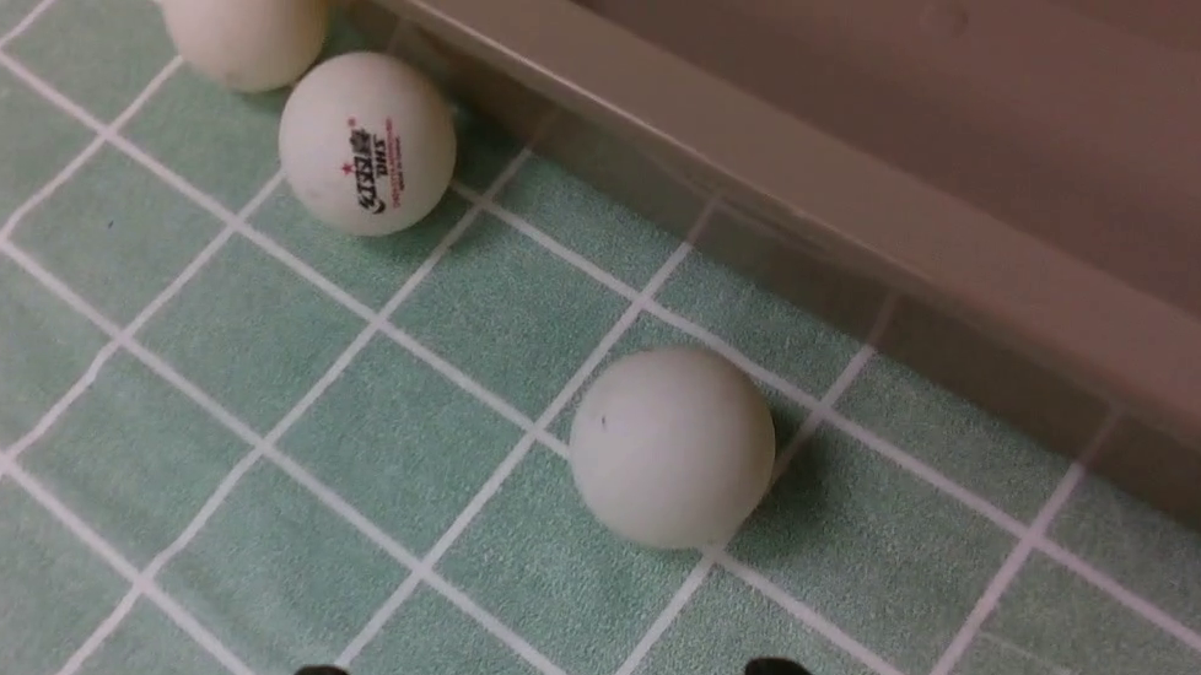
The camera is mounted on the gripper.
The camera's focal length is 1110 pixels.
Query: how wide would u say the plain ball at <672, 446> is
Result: around 0.039 m
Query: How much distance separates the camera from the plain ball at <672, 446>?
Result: around 0.204 m
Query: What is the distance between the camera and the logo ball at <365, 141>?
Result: around 0.239 m
